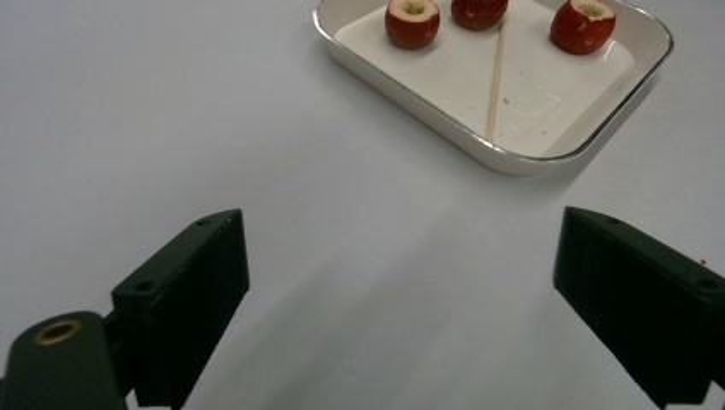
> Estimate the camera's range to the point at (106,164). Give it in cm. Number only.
15.6
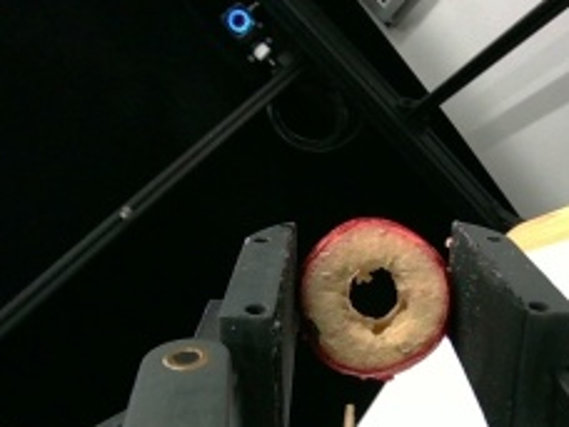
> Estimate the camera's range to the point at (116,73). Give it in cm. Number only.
129.0
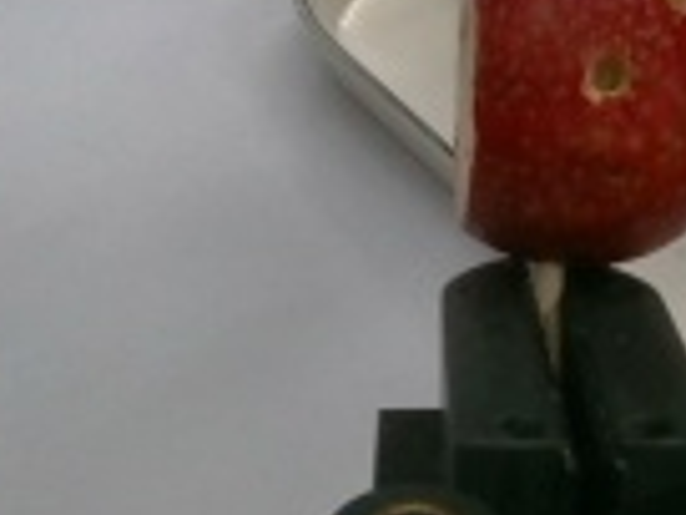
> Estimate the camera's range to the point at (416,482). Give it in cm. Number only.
8.4
